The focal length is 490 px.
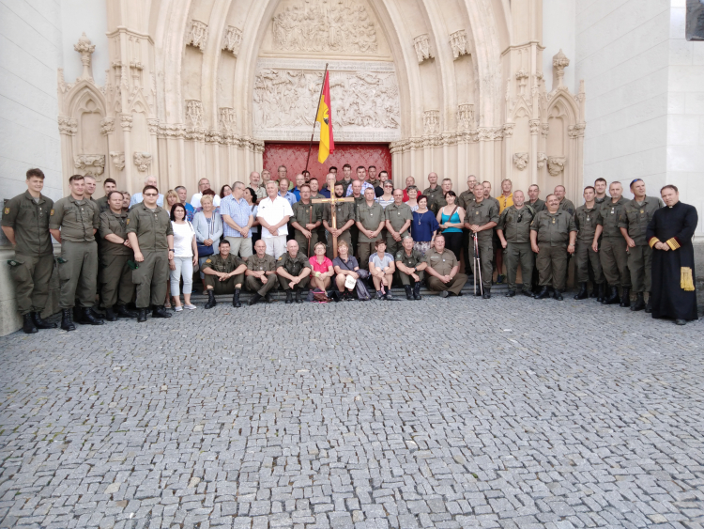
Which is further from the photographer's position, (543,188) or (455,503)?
(543,188)

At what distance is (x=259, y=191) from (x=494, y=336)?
226 inches

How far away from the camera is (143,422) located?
3.28m

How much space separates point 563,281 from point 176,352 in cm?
621

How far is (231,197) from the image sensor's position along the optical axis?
820 cm

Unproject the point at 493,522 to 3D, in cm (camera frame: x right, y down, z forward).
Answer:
(64, 117, 220)

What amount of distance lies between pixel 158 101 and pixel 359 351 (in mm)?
6695

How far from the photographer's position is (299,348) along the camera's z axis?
16.4 feet

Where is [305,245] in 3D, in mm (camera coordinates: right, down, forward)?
(-841, -340, 8805)

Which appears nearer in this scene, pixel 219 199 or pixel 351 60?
pixel 219 199

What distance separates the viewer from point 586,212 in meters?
8.02

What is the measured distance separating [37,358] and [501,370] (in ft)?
14.5

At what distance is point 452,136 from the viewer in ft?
33.7

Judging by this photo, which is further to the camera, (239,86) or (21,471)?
(239,86)

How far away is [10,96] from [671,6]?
31.3ft

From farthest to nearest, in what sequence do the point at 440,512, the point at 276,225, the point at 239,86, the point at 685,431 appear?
the point at 239,86 > the point at 276,225 > the point at 685,431 > the point at 440,512

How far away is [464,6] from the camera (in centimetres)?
977

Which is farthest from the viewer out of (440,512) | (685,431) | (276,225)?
(276,225)

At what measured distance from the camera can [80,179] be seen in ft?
20.7

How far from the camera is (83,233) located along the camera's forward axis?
20.8 ft

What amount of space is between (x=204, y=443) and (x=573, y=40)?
10362 mm

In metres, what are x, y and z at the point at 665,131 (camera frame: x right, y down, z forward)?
(4.76, -2.02, 7.38)

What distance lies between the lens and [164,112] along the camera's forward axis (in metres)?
8.98
